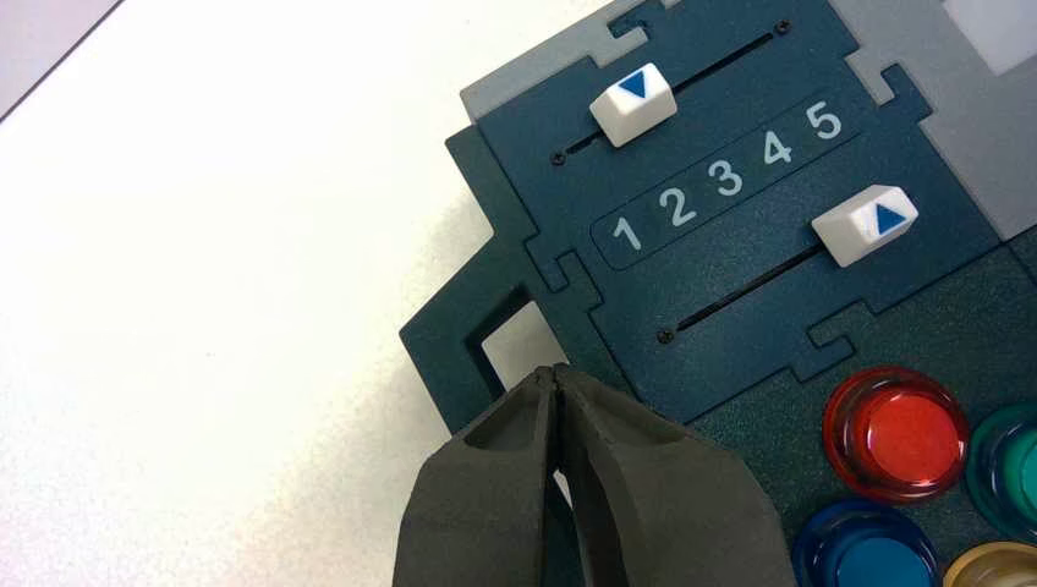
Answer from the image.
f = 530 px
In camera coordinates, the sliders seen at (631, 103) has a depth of 13.2 centimeters.
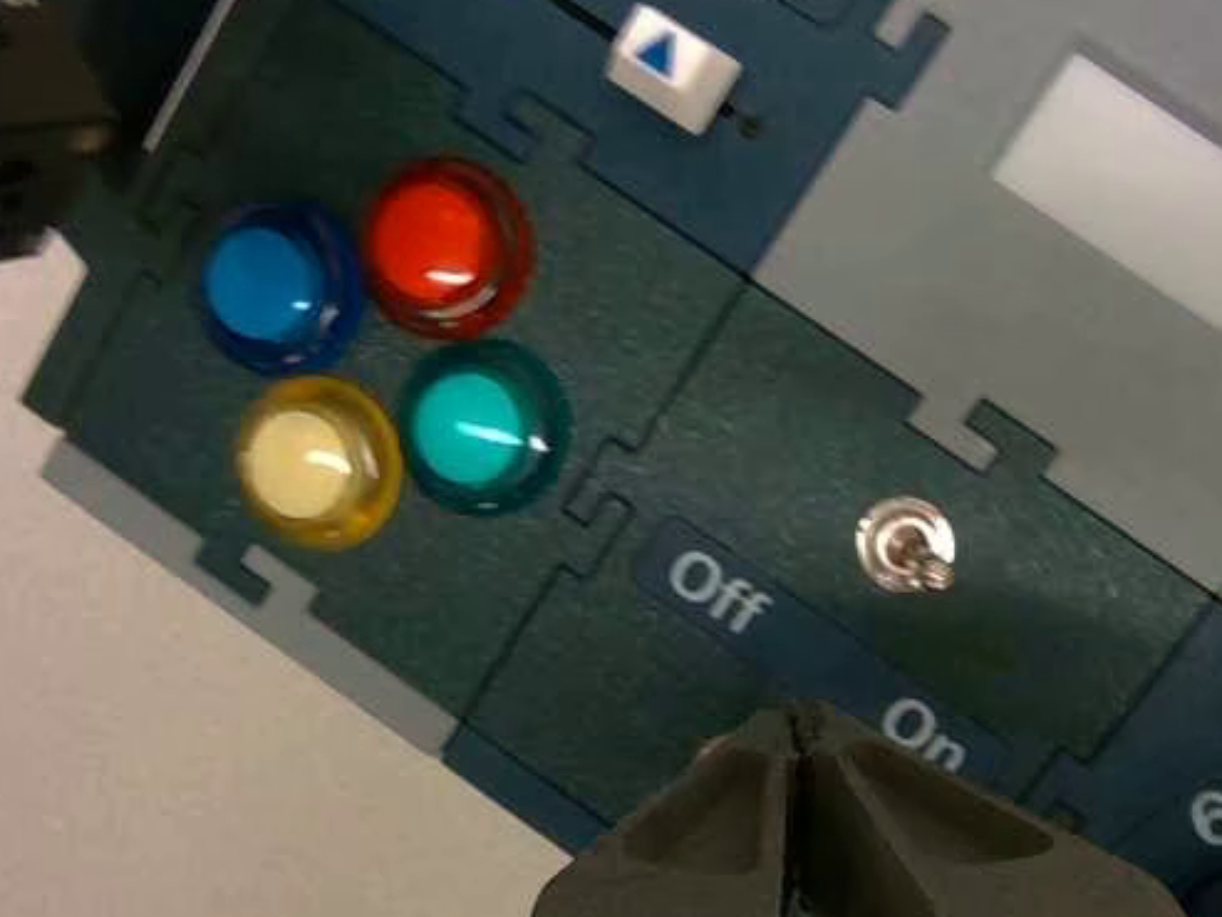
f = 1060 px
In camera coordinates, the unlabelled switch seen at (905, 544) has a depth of 19.2 centimeters.
